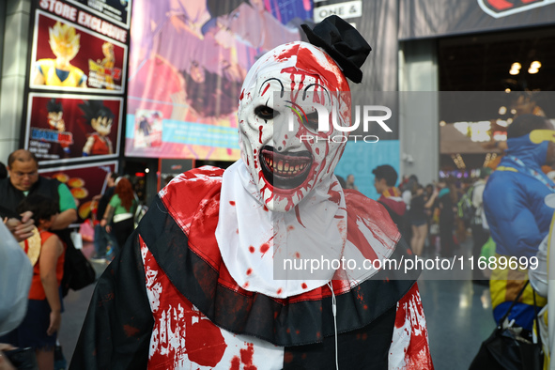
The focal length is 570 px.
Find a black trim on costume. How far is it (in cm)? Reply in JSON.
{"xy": [261, 305], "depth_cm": 83.3}
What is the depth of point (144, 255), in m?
0.886
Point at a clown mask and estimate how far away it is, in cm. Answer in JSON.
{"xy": [293, 123], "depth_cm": 85.9}
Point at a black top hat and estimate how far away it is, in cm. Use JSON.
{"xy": [341, 44], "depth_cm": 92.6}
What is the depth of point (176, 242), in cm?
87.2
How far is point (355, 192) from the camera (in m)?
1.002
